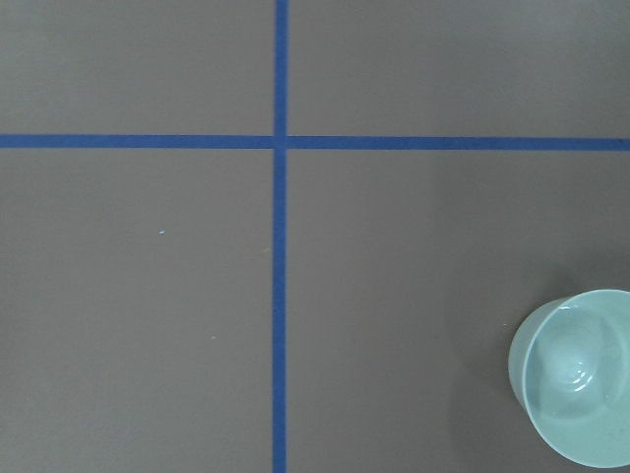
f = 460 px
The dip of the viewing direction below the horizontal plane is 87 degrees.
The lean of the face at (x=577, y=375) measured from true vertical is 87 degrees.
